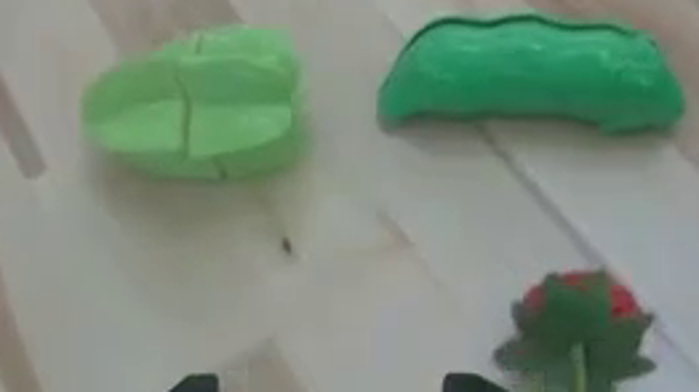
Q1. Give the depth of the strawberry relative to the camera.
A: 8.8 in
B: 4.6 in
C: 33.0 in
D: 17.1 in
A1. A

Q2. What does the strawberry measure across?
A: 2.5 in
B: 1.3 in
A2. B

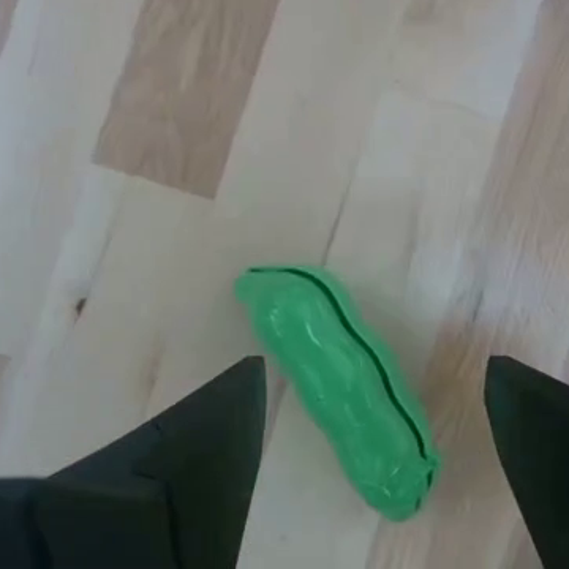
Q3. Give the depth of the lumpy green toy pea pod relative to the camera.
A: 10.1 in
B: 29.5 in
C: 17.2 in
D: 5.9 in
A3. D

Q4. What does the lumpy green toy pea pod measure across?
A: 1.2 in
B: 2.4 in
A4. A

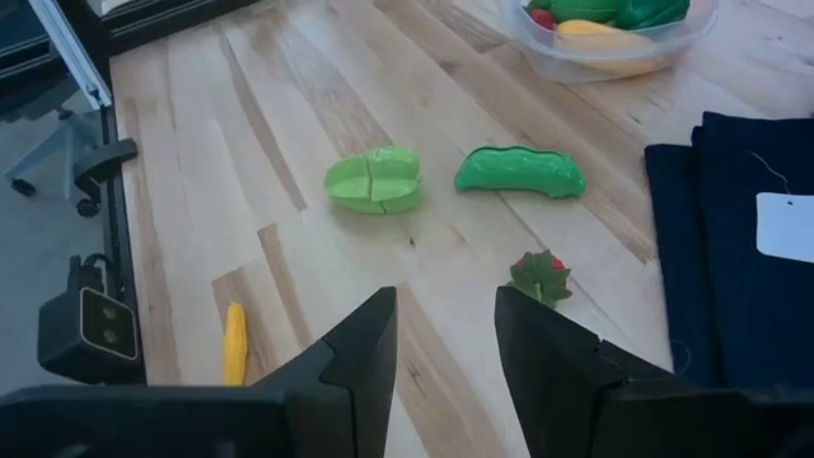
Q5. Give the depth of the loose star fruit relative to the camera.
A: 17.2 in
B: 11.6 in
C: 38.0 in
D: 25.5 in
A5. B

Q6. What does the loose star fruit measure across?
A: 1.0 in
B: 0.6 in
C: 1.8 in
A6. C

